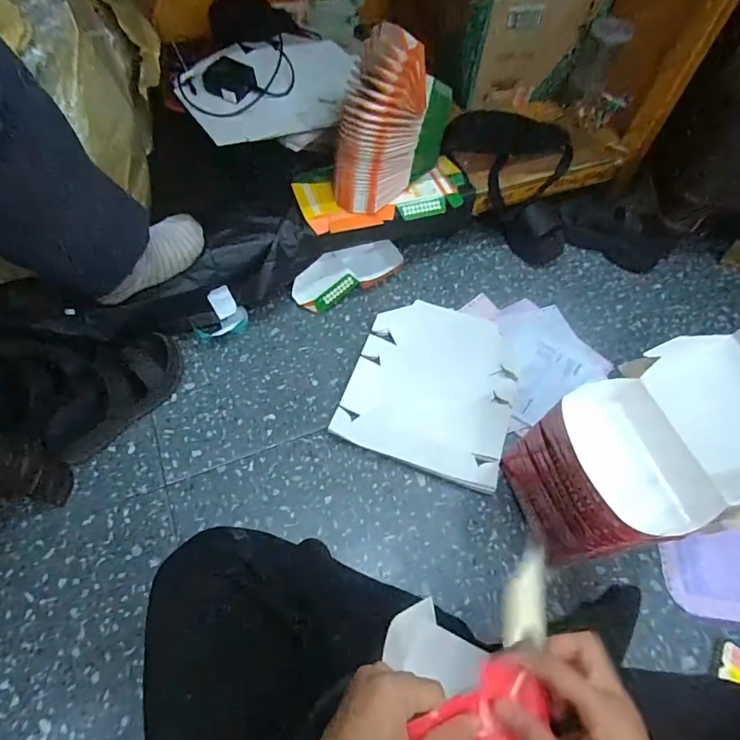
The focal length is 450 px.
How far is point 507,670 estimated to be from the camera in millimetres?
366

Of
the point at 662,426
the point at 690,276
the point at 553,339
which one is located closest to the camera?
the point at 662,426

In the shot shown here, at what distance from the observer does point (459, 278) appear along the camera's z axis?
1.011 meters

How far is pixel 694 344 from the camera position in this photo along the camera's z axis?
1.827 feet

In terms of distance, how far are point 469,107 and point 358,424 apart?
850mm

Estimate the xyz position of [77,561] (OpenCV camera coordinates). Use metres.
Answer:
(-0.425, 0.278, 0.652)

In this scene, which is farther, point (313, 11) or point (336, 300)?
point (313, 11)

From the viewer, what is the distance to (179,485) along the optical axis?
2.361 feet

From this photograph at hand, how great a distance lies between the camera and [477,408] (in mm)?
832

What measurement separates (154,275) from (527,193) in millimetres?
802

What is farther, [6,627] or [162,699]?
[6,627]

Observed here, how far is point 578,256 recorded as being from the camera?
42.79 inches

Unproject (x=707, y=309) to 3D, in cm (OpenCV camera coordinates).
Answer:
(76.9, -13.8, 102.2)

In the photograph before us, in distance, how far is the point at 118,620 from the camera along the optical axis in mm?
616

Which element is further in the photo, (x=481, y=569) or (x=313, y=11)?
(x=313, y=11)

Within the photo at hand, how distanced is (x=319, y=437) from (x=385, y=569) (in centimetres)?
23.9

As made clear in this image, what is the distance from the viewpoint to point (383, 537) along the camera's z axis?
0.698m

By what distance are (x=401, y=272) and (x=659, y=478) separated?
2.094 ft

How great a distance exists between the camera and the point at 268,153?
0.851 meters

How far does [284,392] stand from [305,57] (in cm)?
67.7

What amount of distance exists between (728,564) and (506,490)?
35.1 cm

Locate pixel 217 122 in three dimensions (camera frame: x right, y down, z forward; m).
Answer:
(-0.279, -0.452, 0.821)

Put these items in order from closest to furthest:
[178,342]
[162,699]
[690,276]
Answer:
[162,699]
[178,342]
[690,276]
